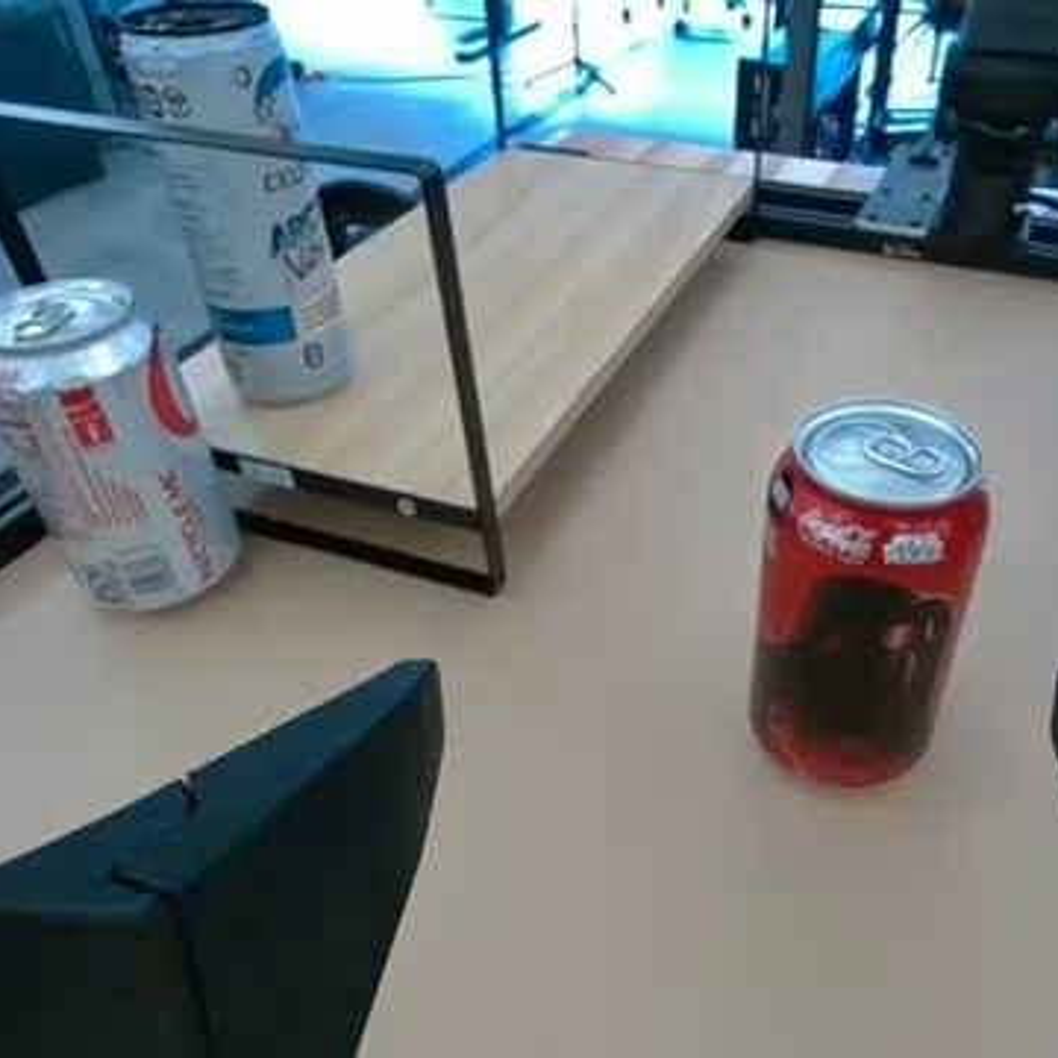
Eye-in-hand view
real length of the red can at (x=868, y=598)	13 cm
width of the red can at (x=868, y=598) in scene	6 cm
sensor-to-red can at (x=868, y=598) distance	28 cm
